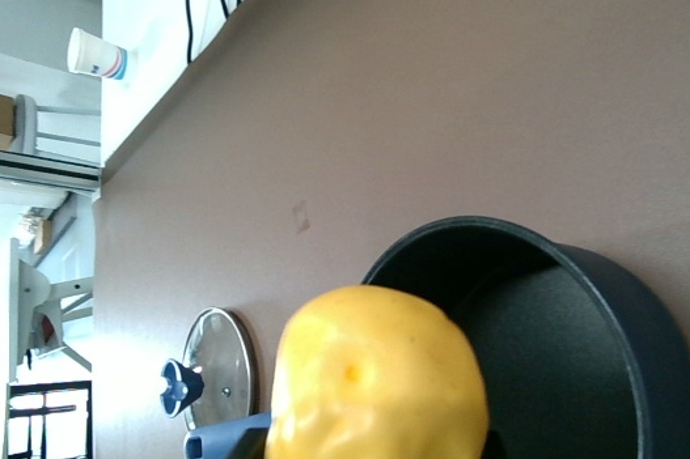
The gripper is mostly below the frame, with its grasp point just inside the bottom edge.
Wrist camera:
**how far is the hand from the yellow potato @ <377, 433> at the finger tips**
Approx. 4.4 cm.

